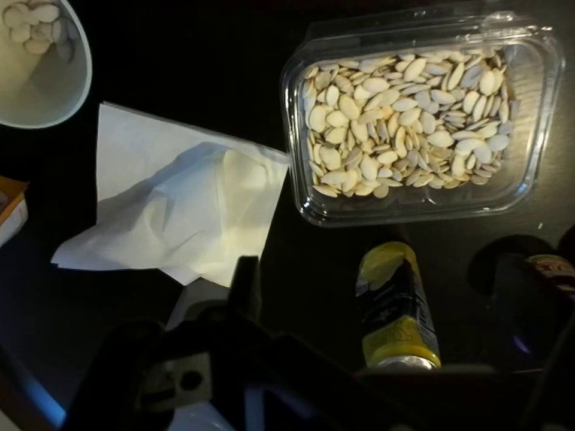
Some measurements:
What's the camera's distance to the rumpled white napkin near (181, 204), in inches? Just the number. 15.6
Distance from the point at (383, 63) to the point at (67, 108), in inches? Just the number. 8.8
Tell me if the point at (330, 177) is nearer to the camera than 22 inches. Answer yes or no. yes
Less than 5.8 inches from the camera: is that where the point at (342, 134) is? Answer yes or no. no
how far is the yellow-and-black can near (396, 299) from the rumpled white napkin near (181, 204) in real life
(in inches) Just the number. 8.1
